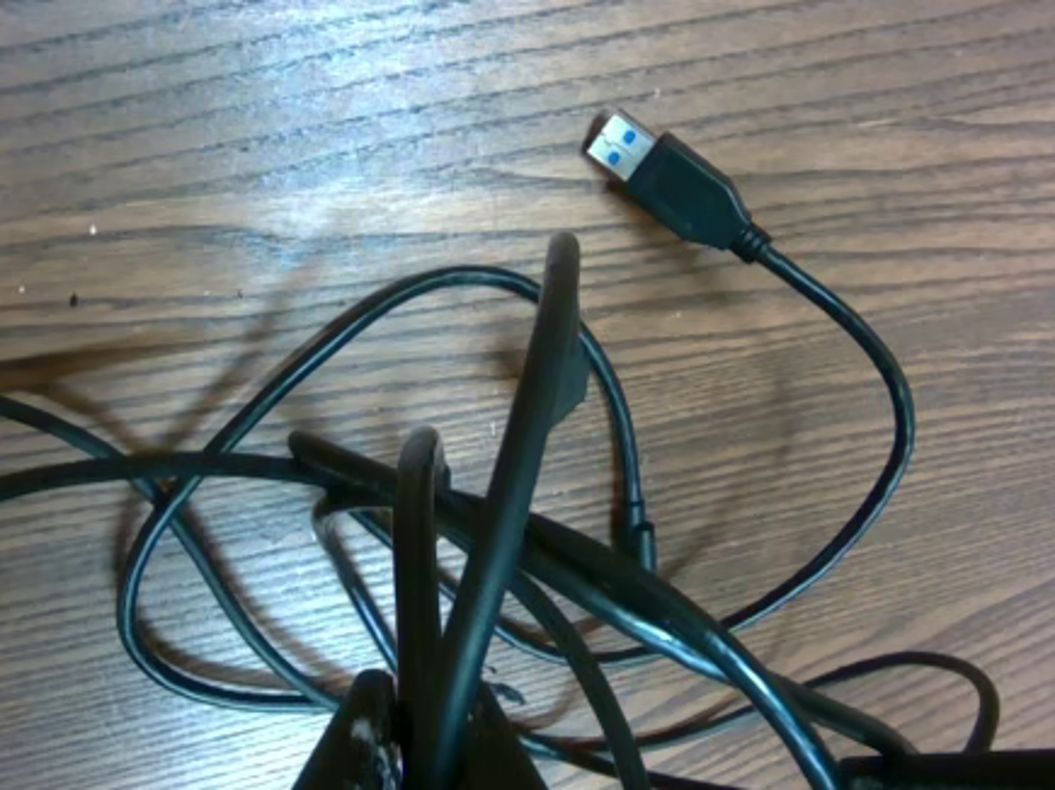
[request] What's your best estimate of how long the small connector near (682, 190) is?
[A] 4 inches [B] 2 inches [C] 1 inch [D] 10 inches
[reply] B
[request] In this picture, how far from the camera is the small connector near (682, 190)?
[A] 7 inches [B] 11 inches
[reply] A
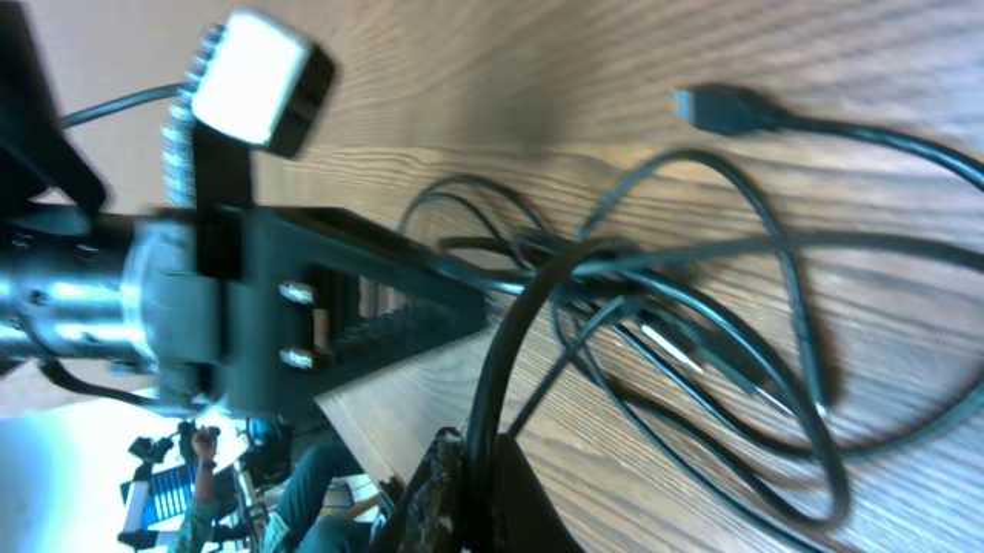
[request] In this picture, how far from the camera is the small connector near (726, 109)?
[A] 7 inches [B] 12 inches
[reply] A
